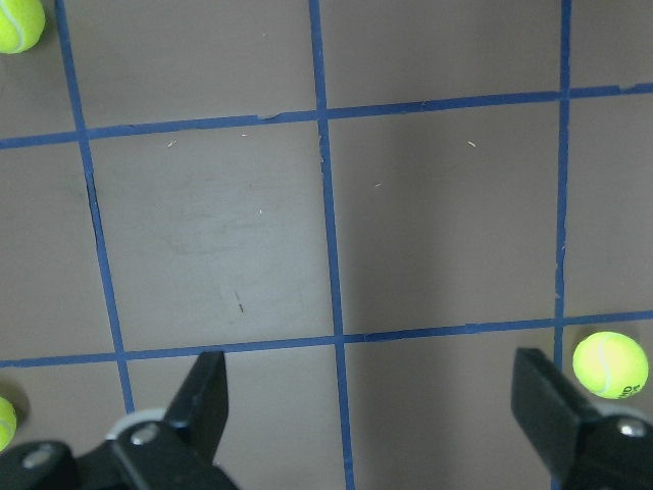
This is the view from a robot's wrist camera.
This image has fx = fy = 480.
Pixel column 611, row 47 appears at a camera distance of 0.46m.
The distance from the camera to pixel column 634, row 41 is 0.46m.
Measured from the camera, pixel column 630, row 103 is 0.47m away.
